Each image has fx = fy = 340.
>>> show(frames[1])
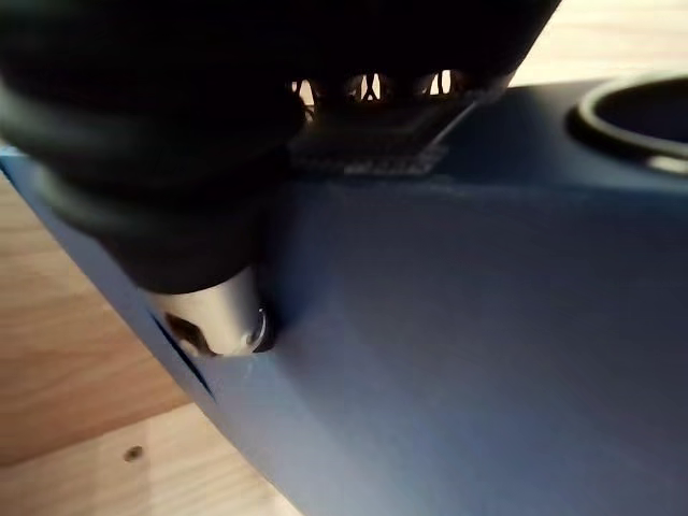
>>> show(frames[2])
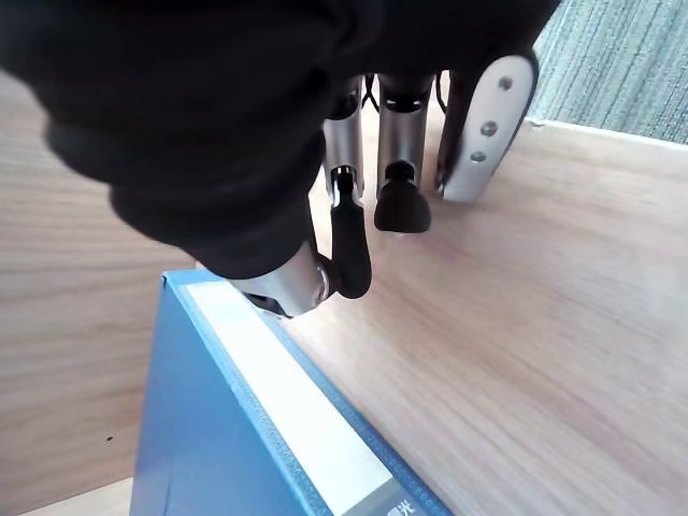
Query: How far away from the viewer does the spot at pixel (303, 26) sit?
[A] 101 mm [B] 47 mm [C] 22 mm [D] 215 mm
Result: B
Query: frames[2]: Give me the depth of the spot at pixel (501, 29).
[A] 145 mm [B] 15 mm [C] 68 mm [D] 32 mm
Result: C
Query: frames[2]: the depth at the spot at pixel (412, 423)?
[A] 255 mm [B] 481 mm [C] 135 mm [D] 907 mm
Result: C
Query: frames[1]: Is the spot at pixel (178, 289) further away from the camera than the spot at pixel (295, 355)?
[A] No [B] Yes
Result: A
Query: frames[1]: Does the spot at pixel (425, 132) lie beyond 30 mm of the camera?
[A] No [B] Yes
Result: B
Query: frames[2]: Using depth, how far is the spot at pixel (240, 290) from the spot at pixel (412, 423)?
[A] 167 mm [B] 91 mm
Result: B
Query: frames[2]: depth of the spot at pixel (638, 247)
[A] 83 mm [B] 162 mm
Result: A
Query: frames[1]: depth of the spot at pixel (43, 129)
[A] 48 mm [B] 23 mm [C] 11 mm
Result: A
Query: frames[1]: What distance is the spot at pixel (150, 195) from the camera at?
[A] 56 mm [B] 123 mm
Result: A
